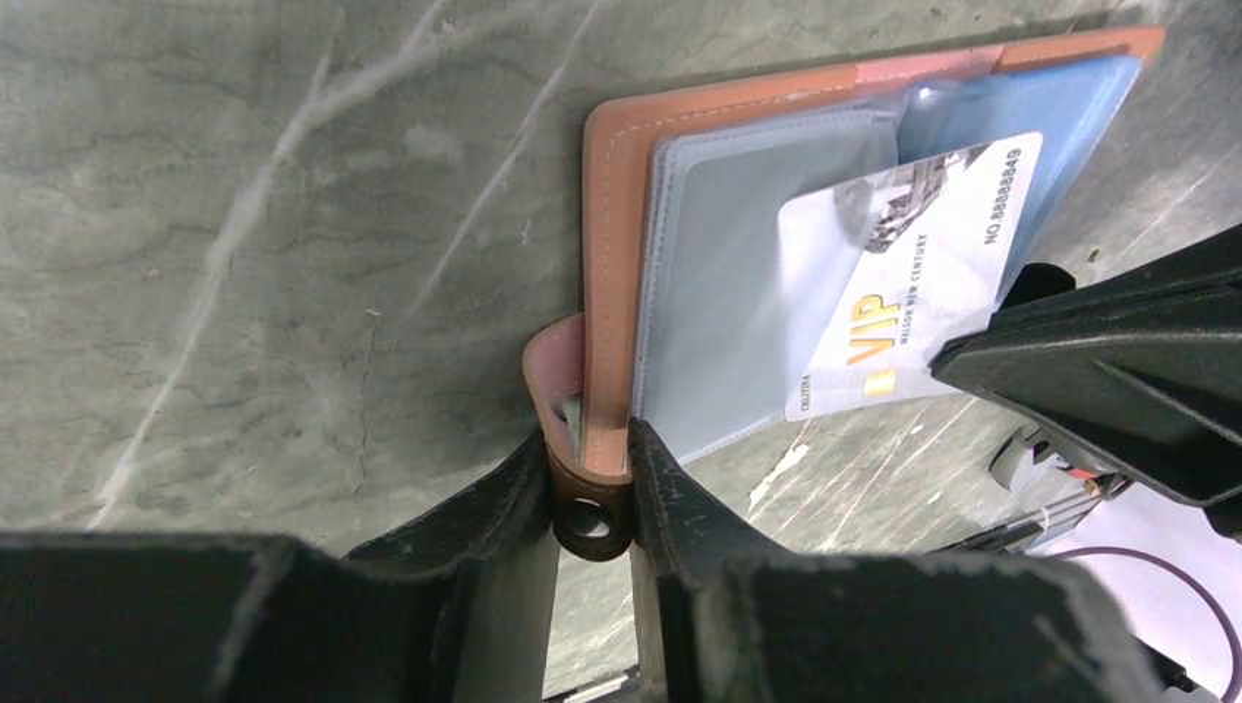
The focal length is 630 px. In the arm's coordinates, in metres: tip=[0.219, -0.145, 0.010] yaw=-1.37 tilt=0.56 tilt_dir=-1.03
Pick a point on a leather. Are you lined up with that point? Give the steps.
Leather: pixel (580, 355)
Going straight down, the gripper lands at: (593, 429)
Offset right in the picture ≈ -0.002 m
Offset up in the picture ≈ 0.024 m
Picture right, in the arm's axes = (cos(yaw), sin(yaw)) = (cos(-1.37), sin(-1.37)) = (0.199, -0.980)
Picture up, in the arm's axes = (-sin(yaw), cos(yaw)) = (0.980, 0.199)
Move = offset right * picture right + offset up * picture up = -0.002 * (0.199, -0.980) + 0.024 * (0.980, 0.199) = (0.023, 0.007) m
New position = tip + move = (0.219, -0.145) + (0.023, 0.007) = (0.242, -0.138) m
Length of the move = sqrt(0.023^2 + 0.007^2) = 0.024 m
Lined up (within 0.02 m)? 0.024 >= 0.02, so no
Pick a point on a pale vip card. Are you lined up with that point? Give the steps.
Pale vip card: pixel (938, 208)
Going straight down, the gripper lands at: (593, 429)
Offset right in the picture ≈ 0.078 m
Offset up in the picture ≈ 0.045 m
Picture right, in the arm's axes = (cos(yaw), sin(yaw)) = (cos(-1.37), sin(-1.37)) = (0.199, -0.980)
Picture up, in the arm's axes = (-sin(yaw), cos(yaw)) = (0.980, 0.199)
Move = offset right * picture right + offset up * picture up = 0.078 * (0.199, -0.980) + 0.045 * (0.980, 0.199) = (0.060, -0.067) m
New position = tip + move = (0.219, -0.145) + (0.060, -0.067) = (0.279, -0.212) m
Length of the move = sqrt(0.060^2 + (-0.067)^2) = 0.090 m
Lined up (within 0.02 m)? 0.090 >= 0.02, so no
